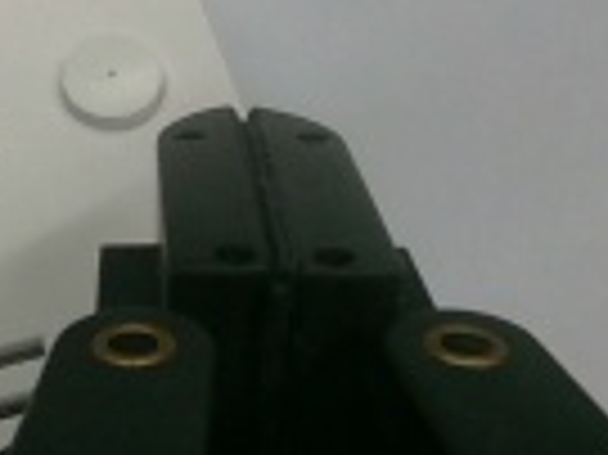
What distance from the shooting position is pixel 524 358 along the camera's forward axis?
0.260 ft

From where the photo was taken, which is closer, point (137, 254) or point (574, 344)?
point (137, 254)

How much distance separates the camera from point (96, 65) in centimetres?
13.9

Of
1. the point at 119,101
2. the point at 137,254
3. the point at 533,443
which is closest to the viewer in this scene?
the point at 533,443

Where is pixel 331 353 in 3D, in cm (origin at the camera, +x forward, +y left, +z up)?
(8.6, -0.2, -1.1)

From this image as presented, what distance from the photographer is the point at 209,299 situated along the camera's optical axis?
0.275ft

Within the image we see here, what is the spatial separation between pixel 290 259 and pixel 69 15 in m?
0.08

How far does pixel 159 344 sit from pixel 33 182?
0.06 meters

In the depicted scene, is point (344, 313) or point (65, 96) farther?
point (65, 96)

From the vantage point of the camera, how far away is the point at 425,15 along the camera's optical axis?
0.640 feet

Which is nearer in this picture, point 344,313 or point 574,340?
point 344,313

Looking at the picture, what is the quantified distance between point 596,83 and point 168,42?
0.289 ft

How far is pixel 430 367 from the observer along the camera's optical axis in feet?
0.25

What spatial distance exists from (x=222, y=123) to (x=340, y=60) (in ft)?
0.26

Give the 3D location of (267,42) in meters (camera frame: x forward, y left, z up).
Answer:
(0.188, 0.007, 0.035)

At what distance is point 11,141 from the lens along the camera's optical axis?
0.14 m

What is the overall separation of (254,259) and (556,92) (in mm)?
119

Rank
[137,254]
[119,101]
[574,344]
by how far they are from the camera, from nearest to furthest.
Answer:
[137,254] → [119,101] → [574,344]

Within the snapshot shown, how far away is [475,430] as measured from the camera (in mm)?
70

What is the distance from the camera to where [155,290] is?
3.64 inches

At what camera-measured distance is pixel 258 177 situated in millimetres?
101

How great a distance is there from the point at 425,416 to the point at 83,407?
2.5 cm

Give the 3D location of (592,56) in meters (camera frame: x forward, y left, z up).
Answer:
(0.195, -0.054, 0.033)
